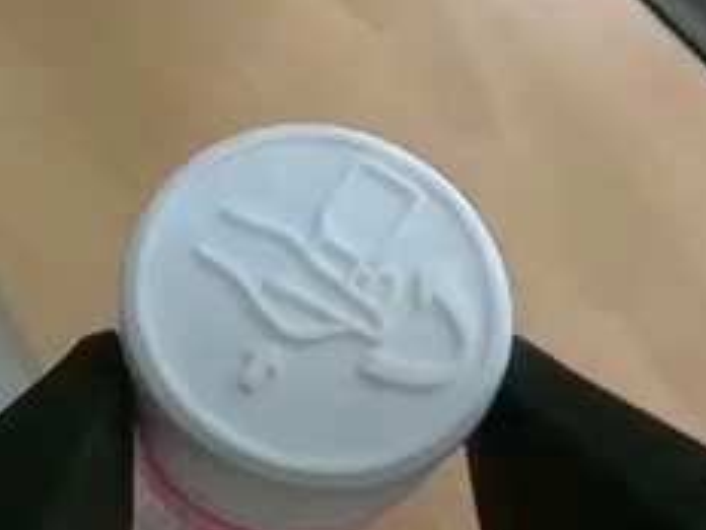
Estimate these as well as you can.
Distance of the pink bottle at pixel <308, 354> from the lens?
0.087 m.
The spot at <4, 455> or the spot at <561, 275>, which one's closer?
The spot at <4, 455>.
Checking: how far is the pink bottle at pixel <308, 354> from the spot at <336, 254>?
0.011 m.
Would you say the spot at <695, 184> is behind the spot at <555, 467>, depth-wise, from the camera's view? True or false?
True.
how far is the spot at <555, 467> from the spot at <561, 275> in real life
0.147 m.
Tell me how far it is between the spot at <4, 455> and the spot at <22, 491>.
0.006 m.
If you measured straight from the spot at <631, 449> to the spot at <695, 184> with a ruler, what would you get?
0.187 m.
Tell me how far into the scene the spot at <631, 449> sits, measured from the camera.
0.083 m.
